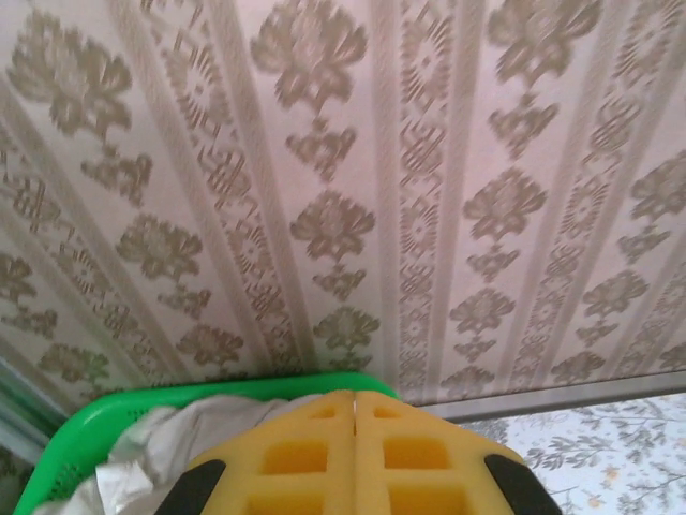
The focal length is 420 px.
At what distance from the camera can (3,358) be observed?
0.408 metres

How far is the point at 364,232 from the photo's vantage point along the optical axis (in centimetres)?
34.6

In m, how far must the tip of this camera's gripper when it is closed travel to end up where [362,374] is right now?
0.378

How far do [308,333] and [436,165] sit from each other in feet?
0.709

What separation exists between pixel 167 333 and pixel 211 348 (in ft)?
0.154

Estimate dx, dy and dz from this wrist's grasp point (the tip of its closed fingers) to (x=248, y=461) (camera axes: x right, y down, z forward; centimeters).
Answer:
(-1.7, -0.3, -3.0)

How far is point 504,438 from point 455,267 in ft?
0.810

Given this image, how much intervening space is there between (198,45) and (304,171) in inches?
4.05

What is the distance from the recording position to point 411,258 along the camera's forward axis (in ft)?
1.215

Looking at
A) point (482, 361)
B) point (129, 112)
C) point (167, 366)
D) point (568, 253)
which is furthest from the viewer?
point (482, 361)

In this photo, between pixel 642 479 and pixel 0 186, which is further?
pixel 642 479

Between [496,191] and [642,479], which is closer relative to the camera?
[496,191]

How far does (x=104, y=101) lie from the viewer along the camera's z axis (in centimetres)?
25.4

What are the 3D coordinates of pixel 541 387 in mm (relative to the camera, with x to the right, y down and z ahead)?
(258, 172, 549)

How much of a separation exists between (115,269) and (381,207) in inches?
8.94

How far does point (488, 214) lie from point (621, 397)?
362 mm

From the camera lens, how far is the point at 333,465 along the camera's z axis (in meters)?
0.063

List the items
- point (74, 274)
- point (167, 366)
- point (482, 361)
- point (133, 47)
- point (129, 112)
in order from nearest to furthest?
point (133, 47), point (129, 112), point (74, 274), point (167, 366), point (482, 361)

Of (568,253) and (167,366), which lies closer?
(568,253)

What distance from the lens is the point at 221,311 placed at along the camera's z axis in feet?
1.295

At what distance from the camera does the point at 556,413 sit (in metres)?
0.508

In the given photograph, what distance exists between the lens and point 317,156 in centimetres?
29.4

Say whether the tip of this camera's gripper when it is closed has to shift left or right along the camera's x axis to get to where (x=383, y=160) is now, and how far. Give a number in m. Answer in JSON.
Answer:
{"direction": "right", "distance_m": 0.025}

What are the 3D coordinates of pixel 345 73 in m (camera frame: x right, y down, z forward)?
(-0.001, -0.114, 0.257)

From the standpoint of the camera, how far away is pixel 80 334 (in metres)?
0.397

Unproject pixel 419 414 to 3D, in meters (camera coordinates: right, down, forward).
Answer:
(0.014, 0.029, 0.078)

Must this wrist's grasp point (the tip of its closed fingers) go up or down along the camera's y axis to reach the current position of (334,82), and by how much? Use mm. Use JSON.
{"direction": "up", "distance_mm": 144}
